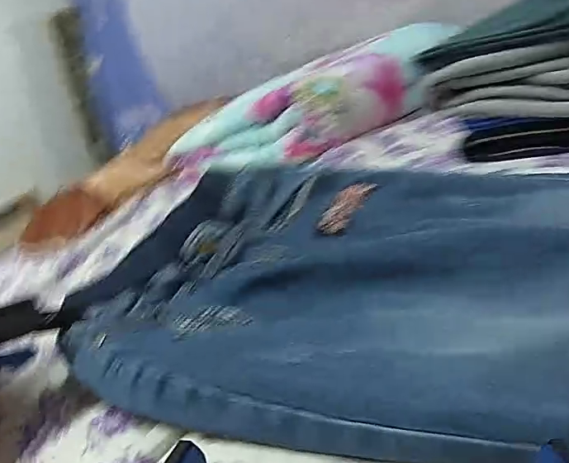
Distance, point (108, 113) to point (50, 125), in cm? 23.5cm
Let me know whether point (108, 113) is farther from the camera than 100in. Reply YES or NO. NO
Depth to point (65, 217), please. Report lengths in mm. 959mm
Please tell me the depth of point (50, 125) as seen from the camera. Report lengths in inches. 70.9in
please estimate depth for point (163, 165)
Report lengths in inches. 39.7in
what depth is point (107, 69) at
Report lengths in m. 1.740m
